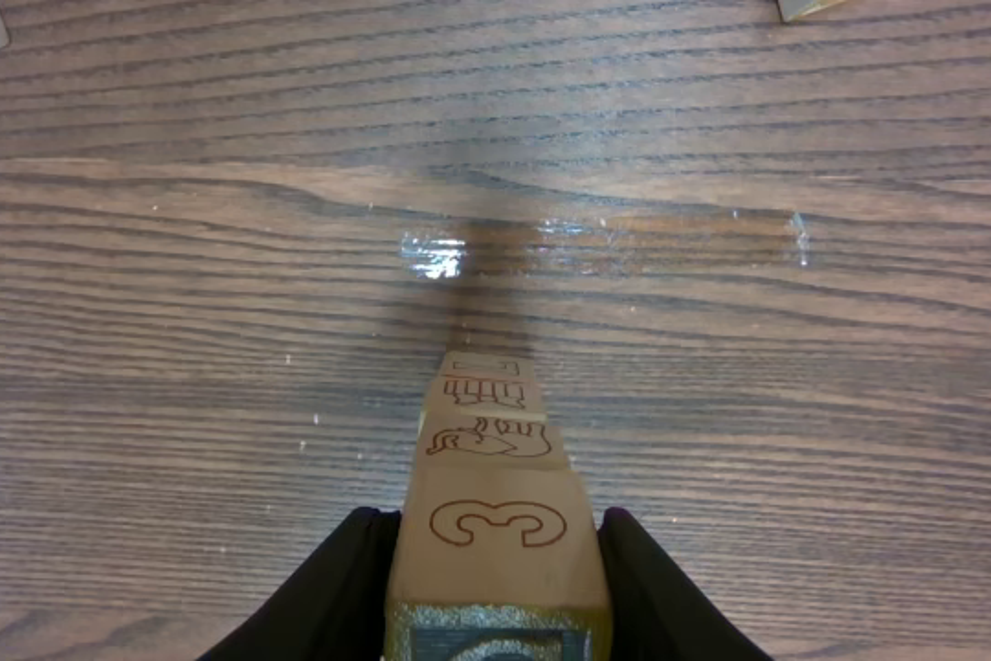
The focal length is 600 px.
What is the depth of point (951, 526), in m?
0.206
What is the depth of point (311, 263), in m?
0.196
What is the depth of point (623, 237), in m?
0.192
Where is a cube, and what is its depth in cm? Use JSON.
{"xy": [498, 590], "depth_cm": 7.5}
